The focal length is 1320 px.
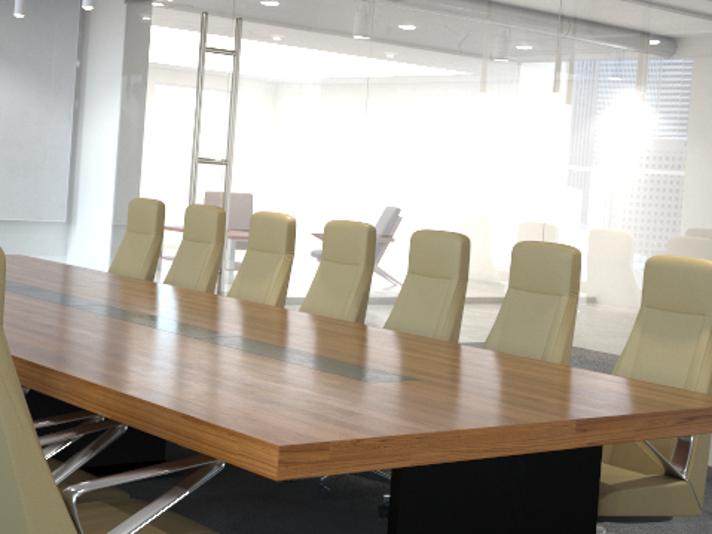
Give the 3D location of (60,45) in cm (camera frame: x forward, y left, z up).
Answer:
(1401, 317, 237)

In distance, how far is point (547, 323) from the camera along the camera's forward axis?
6.67 metres

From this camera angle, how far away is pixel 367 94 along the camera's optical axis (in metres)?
10.6

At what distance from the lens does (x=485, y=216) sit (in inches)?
376

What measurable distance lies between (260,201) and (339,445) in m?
7.96

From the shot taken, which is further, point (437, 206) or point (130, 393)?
point (437, 206)

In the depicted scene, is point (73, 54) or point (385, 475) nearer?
point (385, 475)

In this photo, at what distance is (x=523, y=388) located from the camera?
201 inches

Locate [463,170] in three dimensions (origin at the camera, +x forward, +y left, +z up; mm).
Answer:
(9731, -791, 716)

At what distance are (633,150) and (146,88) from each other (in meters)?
6.21

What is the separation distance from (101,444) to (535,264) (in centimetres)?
287

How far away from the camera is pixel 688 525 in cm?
687

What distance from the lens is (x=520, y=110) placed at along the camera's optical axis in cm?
929

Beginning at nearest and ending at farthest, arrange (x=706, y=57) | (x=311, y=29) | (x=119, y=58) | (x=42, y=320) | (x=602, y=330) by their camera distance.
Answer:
(x=42, y=320) < (x=706, y=57) < (x=602, y=330) < (x=311, y=29) < (x=119, y=58)

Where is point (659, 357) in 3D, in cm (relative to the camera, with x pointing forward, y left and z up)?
(620, -142, -42)

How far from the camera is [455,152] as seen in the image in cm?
979

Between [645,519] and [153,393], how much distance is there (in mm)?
2409

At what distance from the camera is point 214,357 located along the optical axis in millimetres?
5348

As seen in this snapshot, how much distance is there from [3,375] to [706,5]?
18.6 feet

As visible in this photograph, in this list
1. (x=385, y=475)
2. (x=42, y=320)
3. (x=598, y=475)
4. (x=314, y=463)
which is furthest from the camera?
(x=385, y=475)

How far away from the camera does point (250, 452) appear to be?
12.5 feet

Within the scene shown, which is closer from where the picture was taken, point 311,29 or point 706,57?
point 706,57

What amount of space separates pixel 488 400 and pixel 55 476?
1.54 meters
